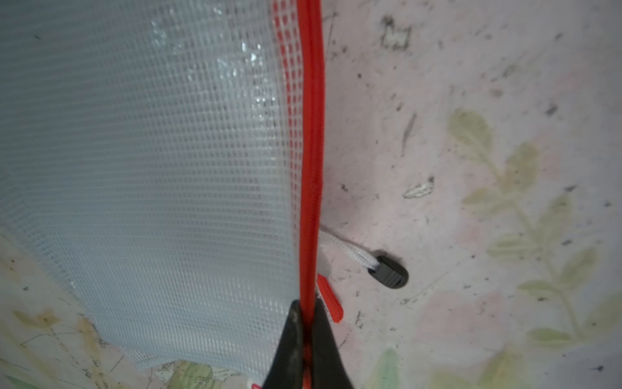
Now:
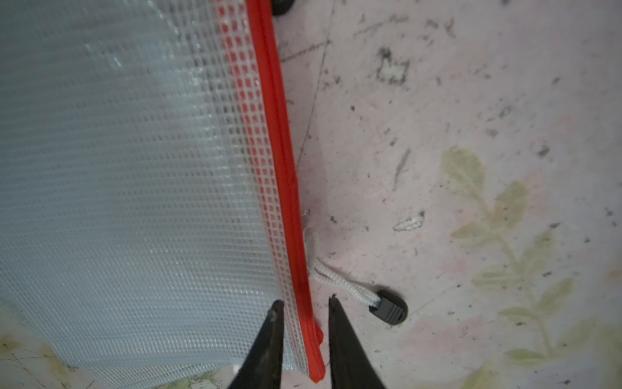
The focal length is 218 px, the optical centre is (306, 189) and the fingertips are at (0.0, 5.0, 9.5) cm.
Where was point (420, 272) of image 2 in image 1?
[432, 242]
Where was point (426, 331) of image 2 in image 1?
[443, 307]
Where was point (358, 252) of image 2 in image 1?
[370, 221]
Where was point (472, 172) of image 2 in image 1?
[480, 135]
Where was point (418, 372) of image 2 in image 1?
[436, 354]
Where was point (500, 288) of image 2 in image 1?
[517, 259]
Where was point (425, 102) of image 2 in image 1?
[429, 66]
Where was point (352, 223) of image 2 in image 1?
[363, 191]
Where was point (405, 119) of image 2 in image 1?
[410, 84]
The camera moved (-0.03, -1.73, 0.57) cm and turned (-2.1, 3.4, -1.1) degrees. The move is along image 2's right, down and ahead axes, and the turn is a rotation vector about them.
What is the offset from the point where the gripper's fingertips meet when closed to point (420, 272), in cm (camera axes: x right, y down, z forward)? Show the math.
Match in image 1: (432, 242)
Lens distortion: small
With the camera's turn undone = (432, 242) rotated by (2.1, -3.4, 1.1) degrees = (413, 234)
Disparity in y = 234 - 272 = -38 px
Pixels from centre = 234 - 189 = 45 px
Depth = (focal length · move down - pixels from centre · move ahead) / disparity = (218 · (-1.73) - 45 · 0.57) / (-38) = (-377.14 - 25.65) / (-38) = -402.79 / (-38) = 10.6 cm
Right of the camera ≈ 5.5 cm
Down from the camera ≈ 3.8 cm
From the fingertips = (right, down, depth) - fingertips = (5.5, 3.8, 10.6) - (0.0, 5.0, 9.5) = (5.5, -1.2, 1.1) cm
Would the fingertips close on that exact spot? no
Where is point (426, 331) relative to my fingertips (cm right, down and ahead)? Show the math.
Match in image 1: (443, 307)
Lens distortion: small
With the camera's turn undone = (443, 307) rotated by (2.1, -3.4, 1.1) degrees = (421, 295)
Disparity in y = 295 - 331 = -36 px
Pixels from centre = 295 - 189 = 106 px
Depth = (focal length · move down - pixels from centre · move ahead) / disparity = (218 · (-1.73) - 106 · 0.57) / (-36) = (-377.14 - 60.42) / (-36) = -437.56 / (-36) = 12.2 cm
Right of the camera ≈ 6.8 cm
Down from the camera ≈ 7.5 cm
From the fingertips = (right, down, depth) - fingertips = (6.8, 7.5, 12.2) - (0.0, 5.0, 9.5) = (6.8, 2.5, 2.7) cm
Would the fingertips close on that exact spot? no
